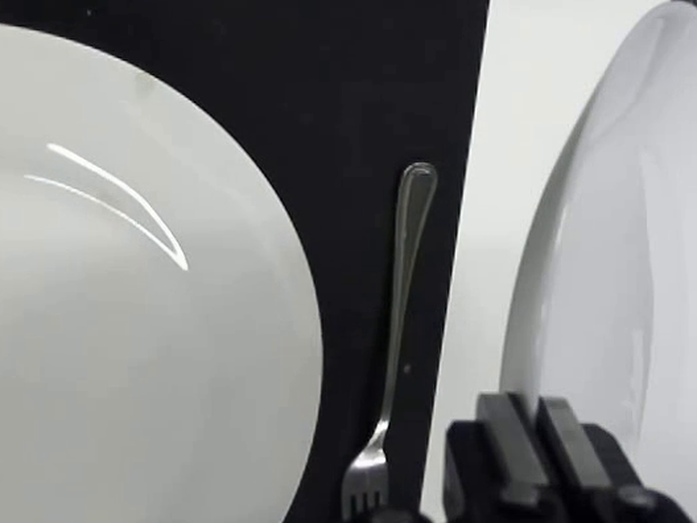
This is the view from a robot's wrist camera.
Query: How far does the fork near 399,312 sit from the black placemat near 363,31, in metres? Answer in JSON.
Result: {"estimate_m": 0.112}
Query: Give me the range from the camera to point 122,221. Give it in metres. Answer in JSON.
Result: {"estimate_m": 0.291}
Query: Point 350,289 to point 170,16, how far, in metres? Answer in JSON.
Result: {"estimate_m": 0.125}
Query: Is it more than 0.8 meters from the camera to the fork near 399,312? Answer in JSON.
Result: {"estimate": false}
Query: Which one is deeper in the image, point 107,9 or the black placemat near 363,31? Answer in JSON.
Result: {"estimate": "black placemat near 363,31"}
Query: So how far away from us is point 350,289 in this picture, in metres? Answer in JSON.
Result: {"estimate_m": 0.363}
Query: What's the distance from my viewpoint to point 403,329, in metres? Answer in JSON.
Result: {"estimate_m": 0.384}
